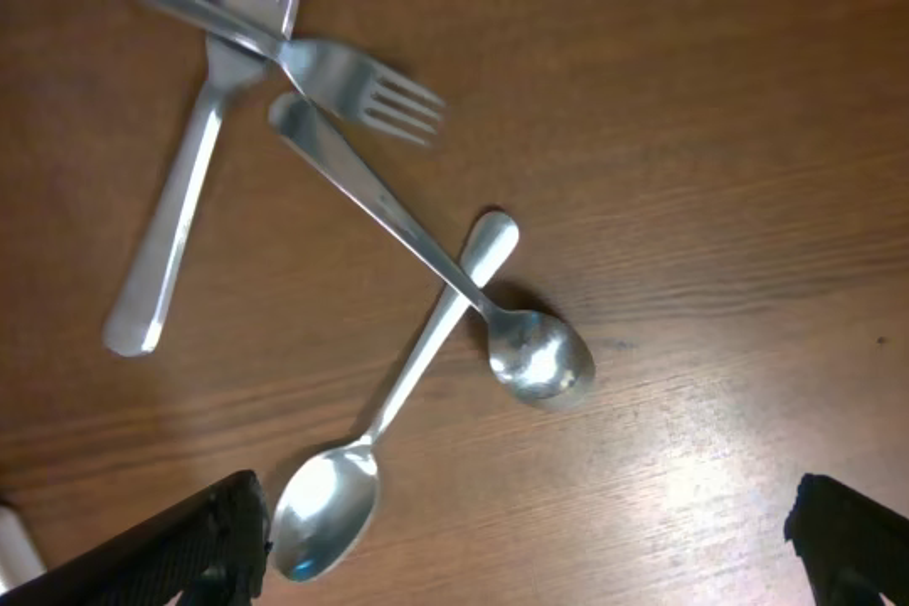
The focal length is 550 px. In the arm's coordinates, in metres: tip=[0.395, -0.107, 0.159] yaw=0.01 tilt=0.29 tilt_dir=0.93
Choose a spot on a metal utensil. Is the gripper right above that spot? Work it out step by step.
Metal utensil: pixel (541, 356)
Going straight down, the gripper lands at: (467, 307)
Offset right in the image ≈ 0.035 m
Offset up in the image ≈ -0.024 m
Image right, in the arm's axes = (cos(yaw), sin(yaw)) = (cos(0.01), sin(0.01)) = (1.000, 0.010)
Image up, in the arm's axes = (-sin(yaw), cos(yaw)) = (-0.010, 1.000)
Move = offset right × image right + offset up × image up = 0.035 × (1.000, 0.010) + (-0.024) × (-0.010, 1.000) = (0.035, -0.024) m
Target = tip + move = (0.395, -0.107) + (0.035, -0.024) = (0.430, -0.131) m
Distance to move = √(0.035² + (-0.024)²) = 0.042 m
Lined up (within 0.02 m)? 0.042 ≥ 0.02, so no
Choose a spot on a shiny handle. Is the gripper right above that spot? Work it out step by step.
Shiny handle: pixel (137, 318)
Going straight down, the gripper lands at: (467, 307)
Offset right in the image ≈ -0.140 m
Offset up in the image ≈ -0.002 m
Image right, in the arm's axes = (cos(yaw), sin(yaw)) = (cos(0.01), sin(0.01)) = (1.000, 0.010)
Image up, in the arm's axes = (-sin(yaw), cos(yaw)) = (-0.010, 1.000)
Move = offset right × image right + offset up × image up = -0.140 × (1.000, 0.010) + (-0.002) × (-0.010, 1.000) = (-0.140, -0.003) m
Target = tip + move = (0.395, -0.107) + (-0.140, -0.003) = (0.255, -0.110) m
Distance to move = √((-0.140)² + (-0.003)²) = 0.140 m
Lined up (within 0.02 m)? 0.140 ≥ 0.02, so no
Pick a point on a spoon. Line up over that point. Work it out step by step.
Spoon: pixel (327, 504)
Going straight down, the gripper lands at: (467, 307)
Offset right in the image ≈ -0.068 m
Offset up in the image ≈ -0.093 m
Image right, in the arm's axes = (cos(yaw), sin(yaw)) = (cos(0.01), sin(0.01)) = (1.000, 0.010)
Image up, in the arm's axes = (-sin(yaw), cos(yaw)) = (-0.010, 1.000)
Move = offset right × image right + offset up × image up = -0.068 × (1.000, 0.010) + (-0.093) × (-0.010, 1.000) = (-0.067, -0.094) m
Target = tip + move = (0.395, -0.107) + (-0.067, -0.094) = (0.328, -0.201) m
Distance to move = √((-0.067)² + (-0.094)²) = 0.115 m
Lined up before moving (within 0.02 m)? 0.115 ≥ 0.02, so no
